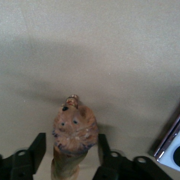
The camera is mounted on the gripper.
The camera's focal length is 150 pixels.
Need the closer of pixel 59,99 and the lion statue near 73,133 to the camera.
The closer one is the lion statue near 73,133.
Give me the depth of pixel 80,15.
The depth is 0.133 m.
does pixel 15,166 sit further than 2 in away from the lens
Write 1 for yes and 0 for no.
1
